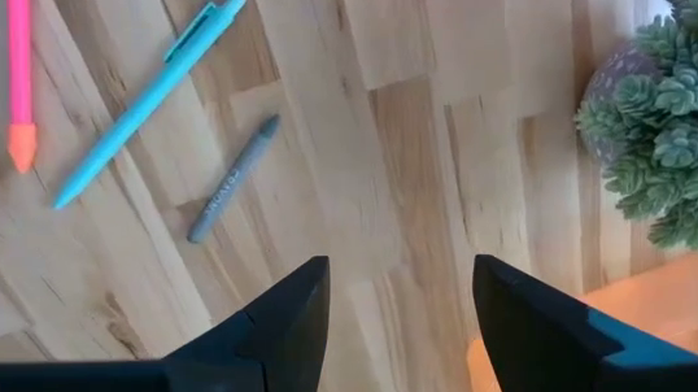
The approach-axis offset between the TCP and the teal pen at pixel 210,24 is 12.7 centimetres.
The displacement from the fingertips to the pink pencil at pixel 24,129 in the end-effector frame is 17.6 centimetres left, 1.7 centimetres up and 10.3 centimetres forward.
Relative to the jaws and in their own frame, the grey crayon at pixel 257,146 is 7.2 centimetres left, 0.1 centimetres up and 13.5 centimetres forward.
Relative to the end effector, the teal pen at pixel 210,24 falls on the left.
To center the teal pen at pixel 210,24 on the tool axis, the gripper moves 8.8 centimetres left and 6.5 centimetres up.
